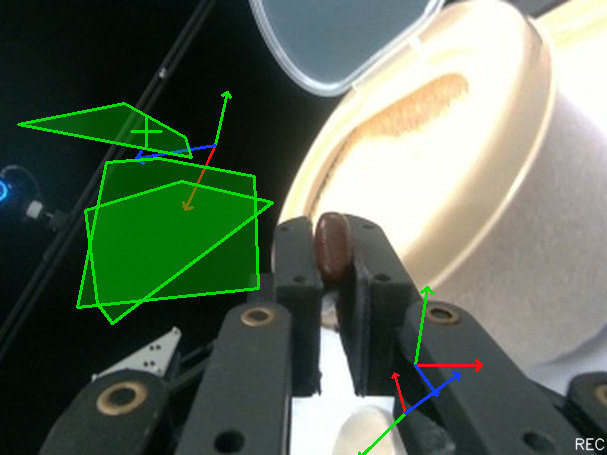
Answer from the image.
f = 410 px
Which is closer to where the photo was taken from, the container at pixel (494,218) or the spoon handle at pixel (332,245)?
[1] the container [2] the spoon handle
2
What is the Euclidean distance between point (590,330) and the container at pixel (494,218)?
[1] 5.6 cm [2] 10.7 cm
2
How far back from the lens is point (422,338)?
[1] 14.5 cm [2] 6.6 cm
2
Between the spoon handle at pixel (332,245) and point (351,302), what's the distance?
1.4 cm
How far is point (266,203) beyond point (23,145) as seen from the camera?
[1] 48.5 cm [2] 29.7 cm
2
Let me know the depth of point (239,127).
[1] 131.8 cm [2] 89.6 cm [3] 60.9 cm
1
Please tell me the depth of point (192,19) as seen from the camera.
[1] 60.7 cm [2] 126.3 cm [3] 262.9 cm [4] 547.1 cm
2
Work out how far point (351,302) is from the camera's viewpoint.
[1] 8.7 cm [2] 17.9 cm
1
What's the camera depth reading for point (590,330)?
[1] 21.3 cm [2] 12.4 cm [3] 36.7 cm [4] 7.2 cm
1
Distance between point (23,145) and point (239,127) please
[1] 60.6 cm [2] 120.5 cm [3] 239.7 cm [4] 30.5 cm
1
